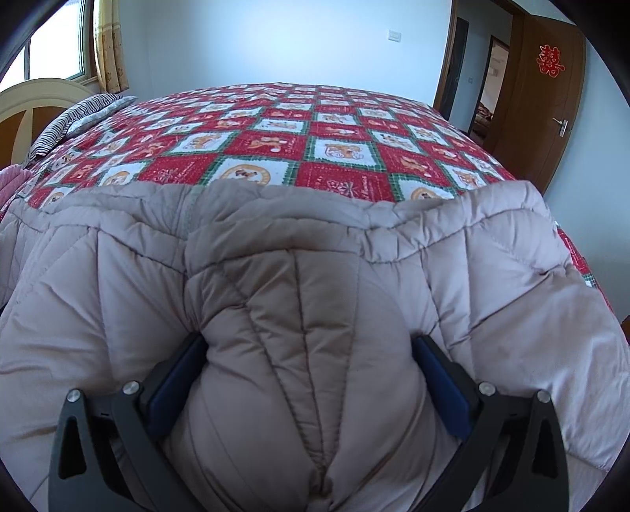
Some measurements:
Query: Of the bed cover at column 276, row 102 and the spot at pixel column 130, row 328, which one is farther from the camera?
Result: bed cover at column 276, row 102
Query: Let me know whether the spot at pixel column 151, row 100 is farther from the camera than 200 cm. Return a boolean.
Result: False
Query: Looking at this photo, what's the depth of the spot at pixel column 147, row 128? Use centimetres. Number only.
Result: 39.1
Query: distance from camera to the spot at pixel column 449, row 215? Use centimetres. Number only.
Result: 10.9
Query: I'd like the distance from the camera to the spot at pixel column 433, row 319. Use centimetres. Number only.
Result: 10.3
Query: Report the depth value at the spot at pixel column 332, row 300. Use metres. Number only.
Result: 0.089
